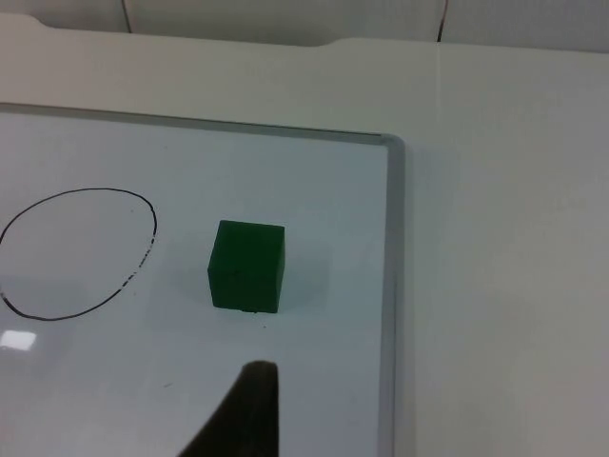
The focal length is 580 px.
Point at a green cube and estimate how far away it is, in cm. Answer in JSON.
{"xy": [245, 266], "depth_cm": 41.2}
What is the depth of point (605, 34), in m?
0.680
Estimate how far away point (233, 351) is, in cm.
42.2
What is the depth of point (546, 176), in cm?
55.1
